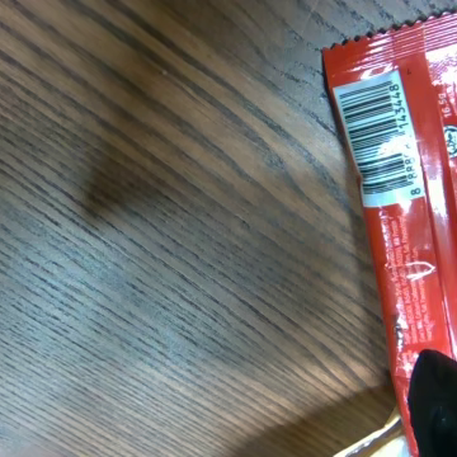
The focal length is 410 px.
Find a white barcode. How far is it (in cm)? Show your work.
Pixel: (381, 140)
Endpoints: (366, 81), (398, 202)
Apparent span = sqrt((398 - 366)^2 + (202 - 81)^2) = 125 px
Actual span ≈ 3.2 cm
Depth = focal length * actual span / apparent span = 410 * 3.2 / 125 = 10.5 cm
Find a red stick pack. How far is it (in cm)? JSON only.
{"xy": [399, 71], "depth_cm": 10.0}
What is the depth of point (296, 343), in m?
0.138
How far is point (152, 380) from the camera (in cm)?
14.9
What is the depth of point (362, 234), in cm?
12.1
